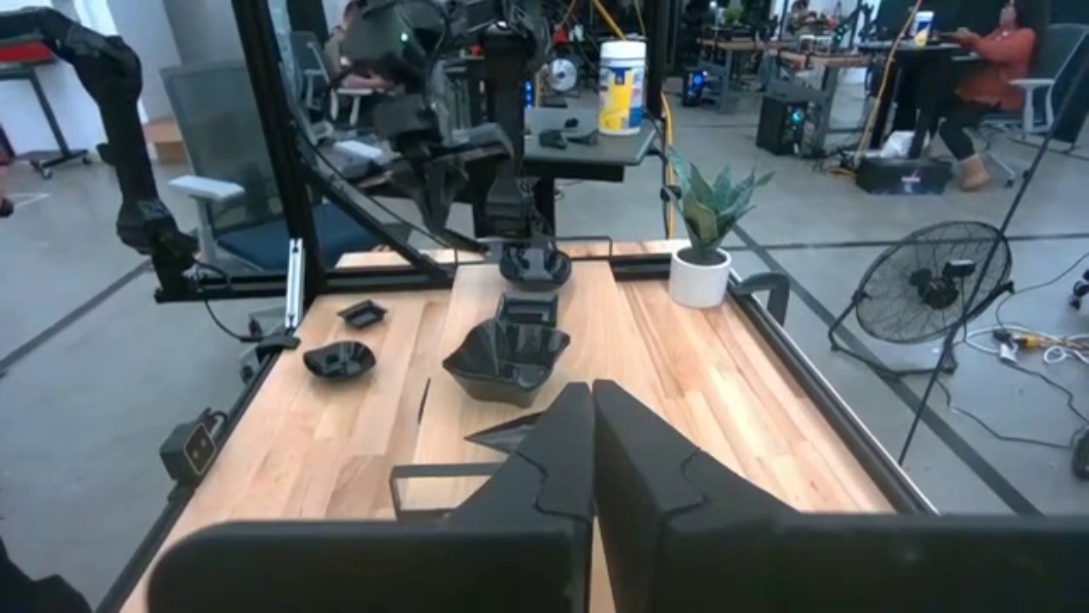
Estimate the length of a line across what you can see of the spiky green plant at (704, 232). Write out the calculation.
Physical size ≈ 14.8 cm
Edge pixels: (697, 264), (718, 174)
Apparent size = sqrt((718 - 697)^2 + (264 - 174)^2) = 92 px
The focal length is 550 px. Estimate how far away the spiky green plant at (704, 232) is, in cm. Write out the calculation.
Depth = focal length * physical size / apparent size = 550 * 14.8 / 92 = 88.5 cm
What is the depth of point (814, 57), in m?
4.594
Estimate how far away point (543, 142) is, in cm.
130.3
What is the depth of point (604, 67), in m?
1.328
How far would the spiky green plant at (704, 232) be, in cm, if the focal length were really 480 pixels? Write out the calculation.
Depth = focal length * physical size / apparent size = 480 * 14.8 / 92 = 77.2 cm
